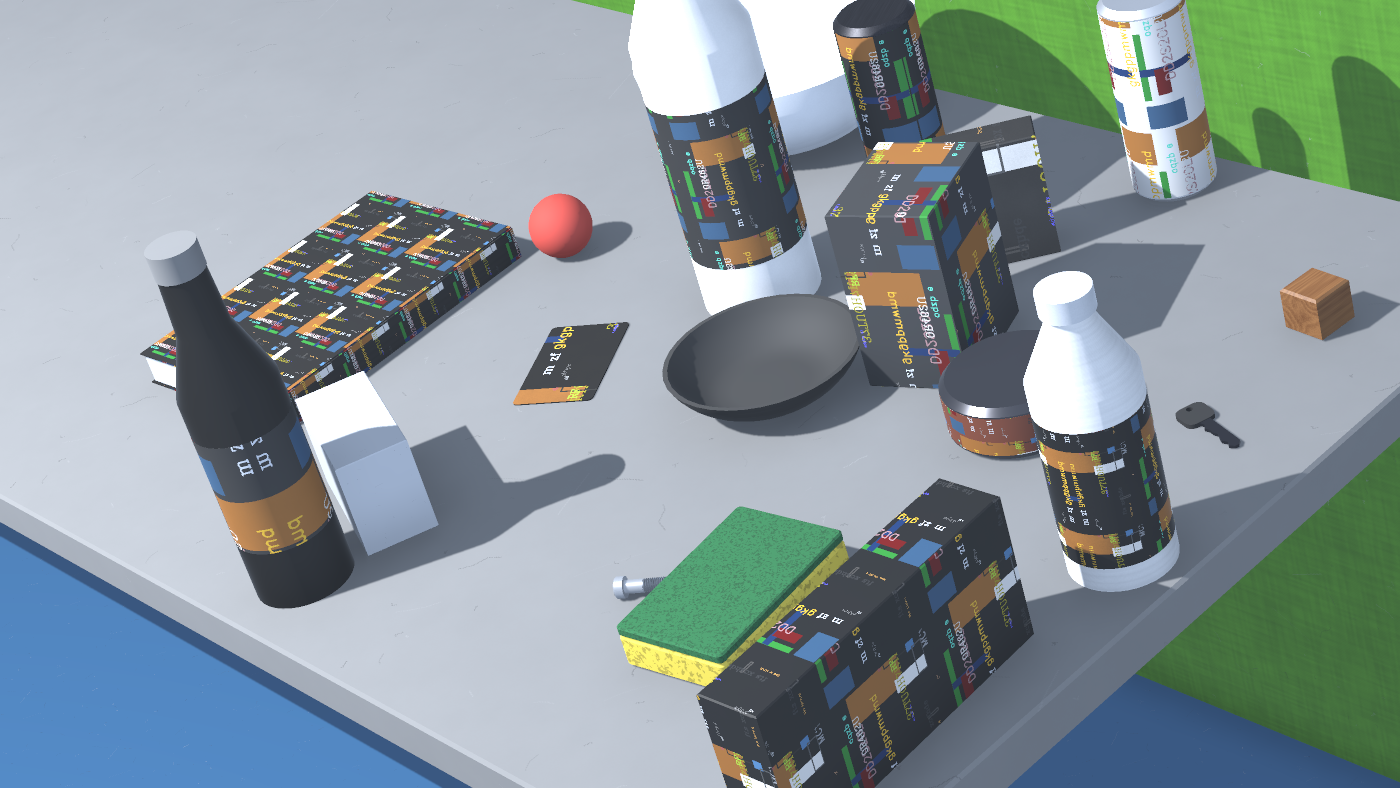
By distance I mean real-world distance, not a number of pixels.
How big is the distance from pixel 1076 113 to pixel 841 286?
326 mm

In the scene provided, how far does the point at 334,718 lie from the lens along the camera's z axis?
2.660 metres

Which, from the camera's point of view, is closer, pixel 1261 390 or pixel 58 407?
pixel 1261 390

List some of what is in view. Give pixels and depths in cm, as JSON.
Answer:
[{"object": "book", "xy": [358, 289], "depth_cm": 196.3}, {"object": "bowl", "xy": [762, 357], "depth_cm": 179.9}]

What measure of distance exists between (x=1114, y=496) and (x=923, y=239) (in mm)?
237

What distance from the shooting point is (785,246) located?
1824mm

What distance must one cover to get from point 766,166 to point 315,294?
0.353 metres

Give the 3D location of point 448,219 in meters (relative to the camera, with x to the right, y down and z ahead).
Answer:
(-0.171, -0.119, 2.013)

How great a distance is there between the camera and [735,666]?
140.7cm

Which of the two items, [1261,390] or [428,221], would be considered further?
[428,221]

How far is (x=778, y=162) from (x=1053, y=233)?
175 millimetres

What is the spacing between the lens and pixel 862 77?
1.859 metres

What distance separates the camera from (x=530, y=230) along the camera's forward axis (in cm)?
196.2

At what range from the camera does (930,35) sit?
2.166 meters

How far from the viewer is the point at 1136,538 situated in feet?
4.951

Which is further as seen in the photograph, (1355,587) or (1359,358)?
(1355,587)

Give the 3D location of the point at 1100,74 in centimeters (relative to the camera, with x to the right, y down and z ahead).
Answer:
(27.8, -22.2, 205.0)

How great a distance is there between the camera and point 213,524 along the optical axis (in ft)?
5.934
